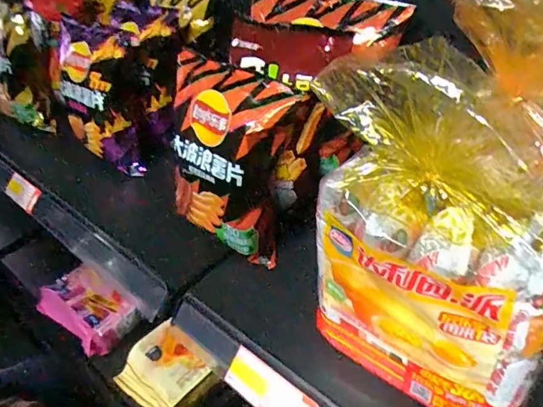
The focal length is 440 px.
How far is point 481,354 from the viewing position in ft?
0.985

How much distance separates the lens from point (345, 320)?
385mm

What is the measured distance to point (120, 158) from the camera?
2.261 ft

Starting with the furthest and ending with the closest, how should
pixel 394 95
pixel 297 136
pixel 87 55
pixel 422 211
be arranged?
pixel 87 55 > pixel 297 136 > pixel 422 211 > pixel 394 95

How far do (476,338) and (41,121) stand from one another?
84.0 cm

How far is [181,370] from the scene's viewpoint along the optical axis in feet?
2.293

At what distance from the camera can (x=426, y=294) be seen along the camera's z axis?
0.957 ft

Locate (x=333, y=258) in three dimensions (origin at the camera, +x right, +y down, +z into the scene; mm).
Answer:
(49, 43, 348)

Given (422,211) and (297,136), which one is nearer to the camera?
(422,211)

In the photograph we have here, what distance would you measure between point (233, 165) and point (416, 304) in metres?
0.230

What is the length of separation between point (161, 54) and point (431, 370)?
0.577 m

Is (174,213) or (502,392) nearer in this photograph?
(502,392)

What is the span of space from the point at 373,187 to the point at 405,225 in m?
0.036

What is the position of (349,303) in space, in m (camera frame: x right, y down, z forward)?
(0.064, 0.083, 0.367)

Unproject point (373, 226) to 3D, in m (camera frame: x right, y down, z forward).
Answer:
(0.065, 0.014, 0.283)

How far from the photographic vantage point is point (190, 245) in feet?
2.846

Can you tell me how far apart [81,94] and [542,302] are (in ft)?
2.039

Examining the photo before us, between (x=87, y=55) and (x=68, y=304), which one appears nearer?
(x=87, y=55)

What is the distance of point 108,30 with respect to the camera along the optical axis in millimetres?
620

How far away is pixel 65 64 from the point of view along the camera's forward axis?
66.1 centimetres

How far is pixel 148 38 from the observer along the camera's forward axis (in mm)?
686

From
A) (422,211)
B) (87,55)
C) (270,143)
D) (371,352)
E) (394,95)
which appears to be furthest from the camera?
(87,55)

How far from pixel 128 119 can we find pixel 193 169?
20.8cm
